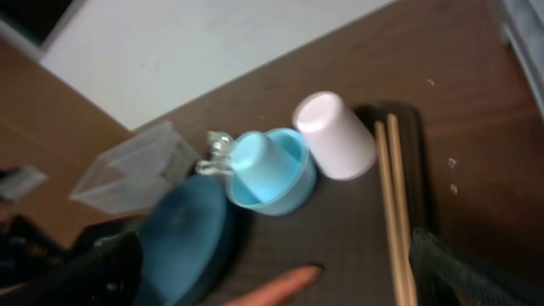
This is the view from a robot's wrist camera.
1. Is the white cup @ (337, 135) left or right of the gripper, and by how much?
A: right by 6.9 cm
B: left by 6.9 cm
A
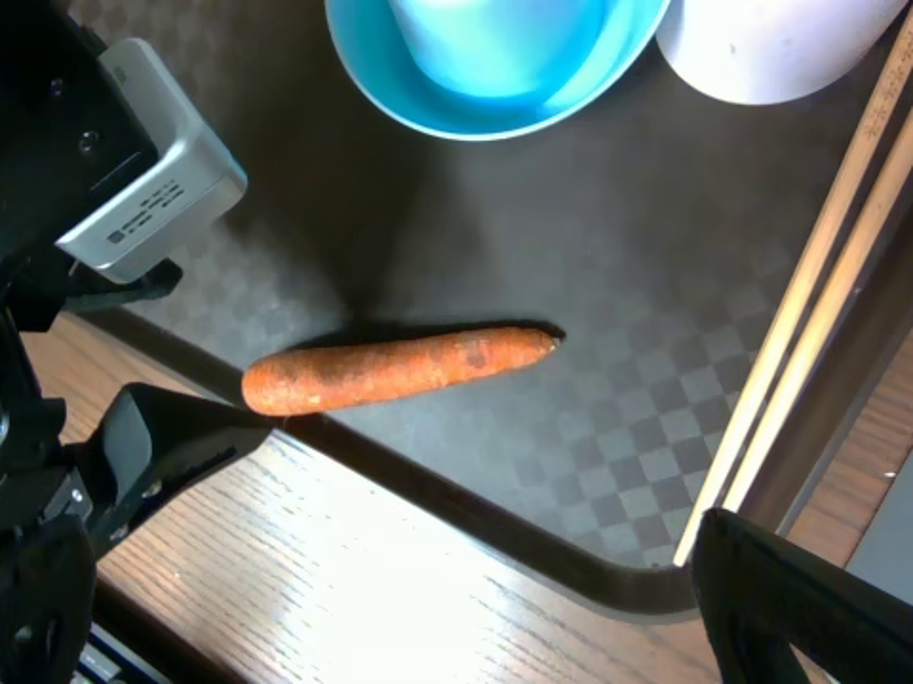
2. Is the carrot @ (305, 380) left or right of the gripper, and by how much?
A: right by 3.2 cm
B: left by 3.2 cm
B
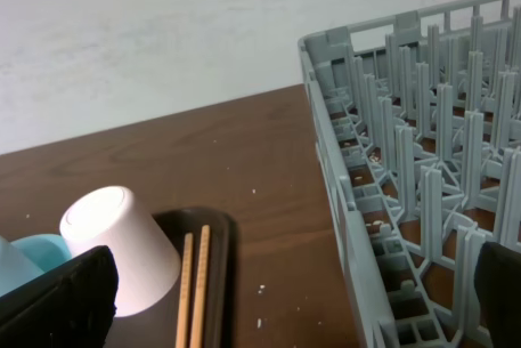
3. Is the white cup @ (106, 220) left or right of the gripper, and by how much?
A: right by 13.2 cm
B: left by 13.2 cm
B
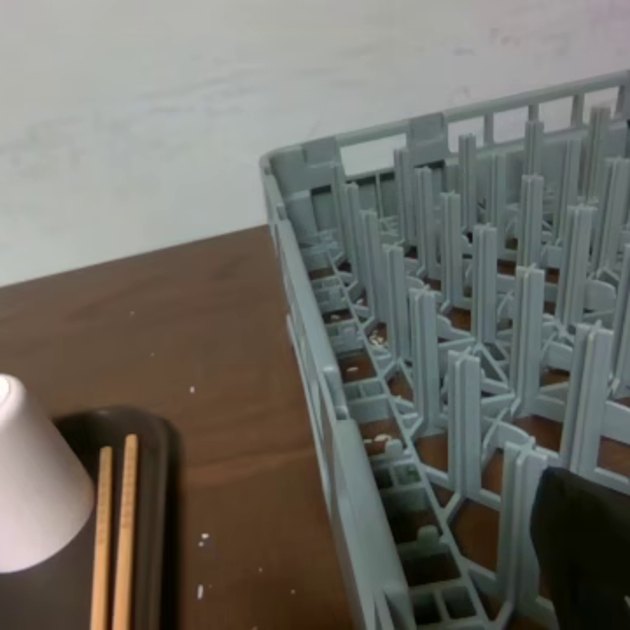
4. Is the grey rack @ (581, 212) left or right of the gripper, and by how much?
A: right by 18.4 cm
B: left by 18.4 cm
A
